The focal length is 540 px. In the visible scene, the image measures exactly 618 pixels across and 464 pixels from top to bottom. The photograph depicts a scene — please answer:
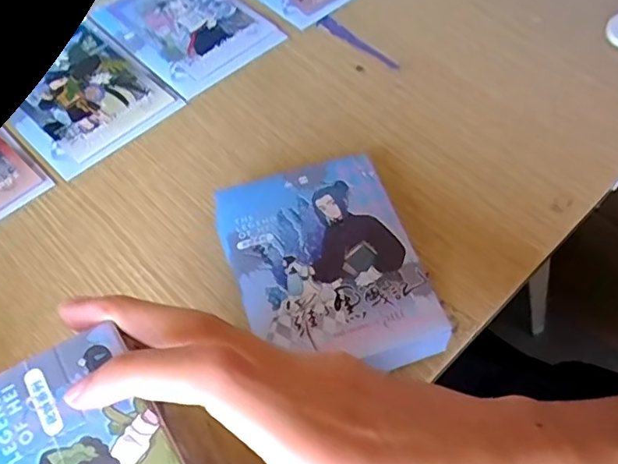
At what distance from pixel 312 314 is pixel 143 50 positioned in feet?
0.951

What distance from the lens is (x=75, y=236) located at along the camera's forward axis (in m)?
0.387

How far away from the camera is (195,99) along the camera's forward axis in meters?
0.447

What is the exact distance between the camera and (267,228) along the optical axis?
1.145 feet

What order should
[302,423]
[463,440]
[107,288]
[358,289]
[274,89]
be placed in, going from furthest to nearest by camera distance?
[274,89], [107,288], [358,289], [463,440], [302,423]

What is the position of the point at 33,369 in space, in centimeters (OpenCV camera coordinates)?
(-8.8, 4.4, 17.6)

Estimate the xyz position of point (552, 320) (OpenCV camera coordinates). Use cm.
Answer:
(47.3, 17.2, 100.8)

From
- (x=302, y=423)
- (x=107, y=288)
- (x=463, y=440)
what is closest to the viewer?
(x=302, y=423)

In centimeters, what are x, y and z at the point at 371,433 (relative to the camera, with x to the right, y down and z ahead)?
(1.9, 6.1, 15.9)

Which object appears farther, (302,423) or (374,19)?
(374,19)

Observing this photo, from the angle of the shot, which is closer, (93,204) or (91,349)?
(91,349)

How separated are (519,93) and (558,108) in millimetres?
37

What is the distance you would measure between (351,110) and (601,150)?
19.3 centimetres

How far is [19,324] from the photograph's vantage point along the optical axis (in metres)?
0.353

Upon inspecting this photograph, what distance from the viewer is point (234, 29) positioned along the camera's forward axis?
482 millimetres

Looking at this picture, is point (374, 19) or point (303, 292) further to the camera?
point (374, 19)

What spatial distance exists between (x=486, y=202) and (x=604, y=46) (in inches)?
7.53

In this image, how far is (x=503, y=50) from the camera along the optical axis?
470 mm

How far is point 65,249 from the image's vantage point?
381mm

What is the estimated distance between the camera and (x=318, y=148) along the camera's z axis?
41.8 cm

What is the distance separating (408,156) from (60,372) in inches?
11.86

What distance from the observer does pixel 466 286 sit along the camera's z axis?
35.1cm

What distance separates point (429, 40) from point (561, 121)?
0.137 m
